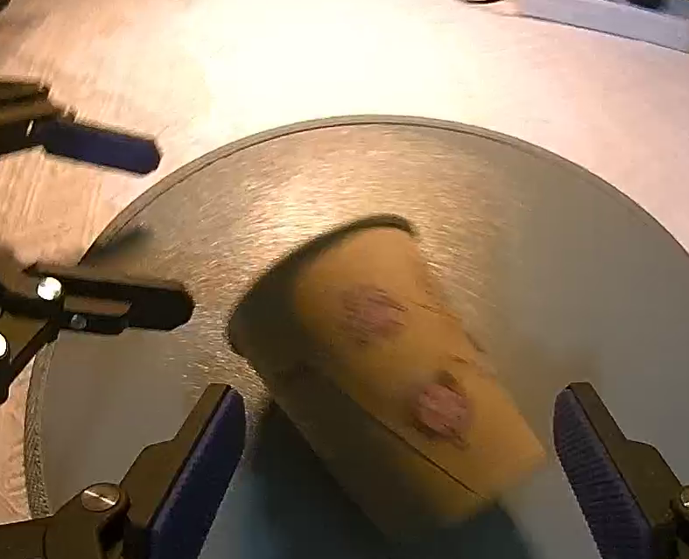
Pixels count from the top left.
[request] Quick one: depth of pixel (548, 43) in centimetres? Return JSON.
[reply] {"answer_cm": 35.7}
[request] Could you check if pixel (362, 73) is closer to the camera than 62 centimetres? Return JSON.
[reply] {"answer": true}
[request] Find the distance between pixel (309, 511) and the camera. Measure in centimetres. Return JSON.
[reply] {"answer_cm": 17.5}
[request] In this picture, how far from the camera is pixel (318, 415) in centimetres? Return JSON.
[reply] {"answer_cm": 14.6}
